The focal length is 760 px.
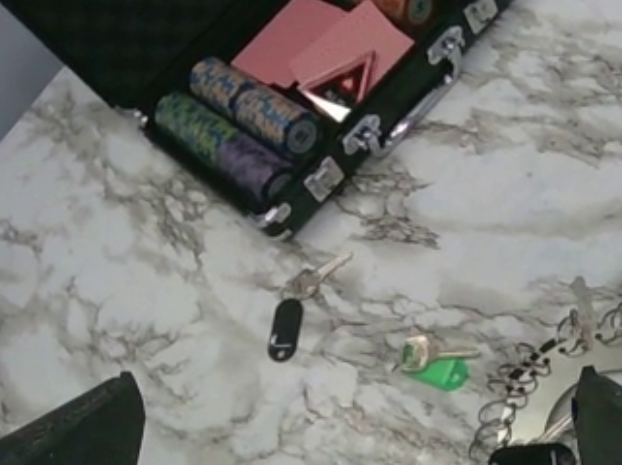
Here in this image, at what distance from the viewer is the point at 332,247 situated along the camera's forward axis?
57.2 cm

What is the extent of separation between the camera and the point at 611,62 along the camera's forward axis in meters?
0.546

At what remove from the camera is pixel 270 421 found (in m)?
0.516

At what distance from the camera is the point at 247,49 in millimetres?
707

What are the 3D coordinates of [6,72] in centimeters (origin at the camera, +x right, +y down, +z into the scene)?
(-33.0, -17.3, 88.1)

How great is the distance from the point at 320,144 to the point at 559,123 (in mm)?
176

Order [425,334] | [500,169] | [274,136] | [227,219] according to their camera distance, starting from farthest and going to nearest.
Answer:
[227,219], [274,136], [500,169], [425,334]

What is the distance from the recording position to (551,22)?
593 millimetres

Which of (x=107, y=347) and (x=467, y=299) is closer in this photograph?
(x=467, y=299)

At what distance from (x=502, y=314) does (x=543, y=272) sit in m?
0.039

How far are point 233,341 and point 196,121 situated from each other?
0.195 m

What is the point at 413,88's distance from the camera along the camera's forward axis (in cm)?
59.0

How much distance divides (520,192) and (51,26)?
0.420 m

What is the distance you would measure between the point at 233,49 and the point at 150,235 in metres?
0.187

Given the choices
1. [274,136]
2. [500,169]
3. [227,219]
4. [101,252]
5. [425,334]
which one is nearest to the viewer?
[425,334]

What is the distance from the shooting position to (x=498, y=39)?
2.000 ft

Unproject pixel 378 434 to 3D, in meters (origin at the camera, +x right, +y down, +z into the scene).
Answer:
(0.043, 0.128, 0.473)

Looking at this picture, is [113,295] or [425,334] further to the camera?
[113,295]

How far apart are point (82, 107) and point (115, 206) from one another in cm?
16.6

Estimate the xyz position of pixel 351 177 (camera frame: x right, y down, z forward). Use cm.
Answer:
(3.3, -4.2, 60.0)

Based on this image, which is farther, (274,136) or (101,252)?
(101,252)

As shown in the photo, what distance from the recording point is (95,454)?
126 millimetres

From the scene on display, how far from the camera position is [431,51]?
0.583 metres
